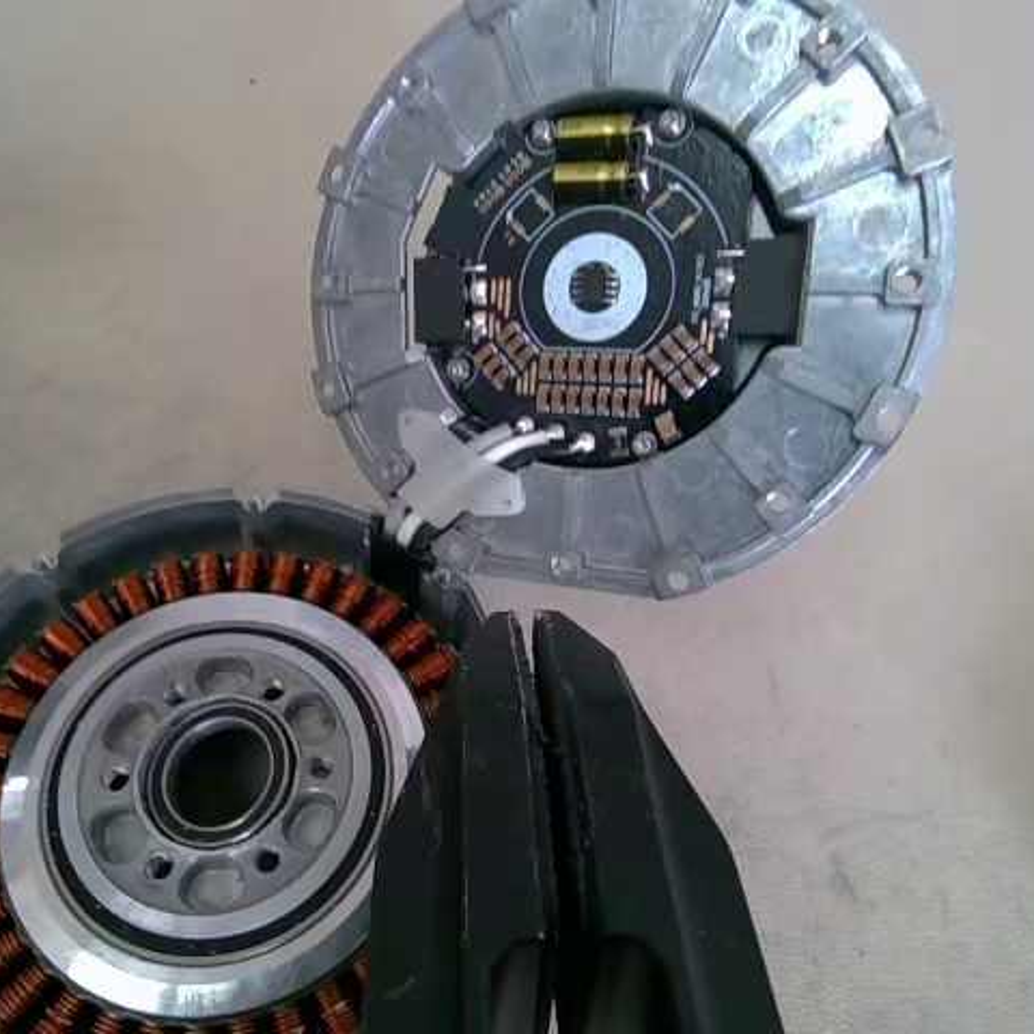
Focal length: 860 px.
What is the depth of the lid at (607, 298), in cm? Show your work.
True size ≈ 8.1 cm
Edge pixels: (313, 298), (946, 298)
Apparent size = 946 − 313 = 633 px
Depth = focal length × true size / apparent size = 860 × 8.1 / 633 = 11.0 cm
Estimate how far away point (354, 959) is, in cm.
10.0
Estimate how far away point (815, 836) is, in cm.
12.8
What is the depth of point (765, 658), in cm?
14.7
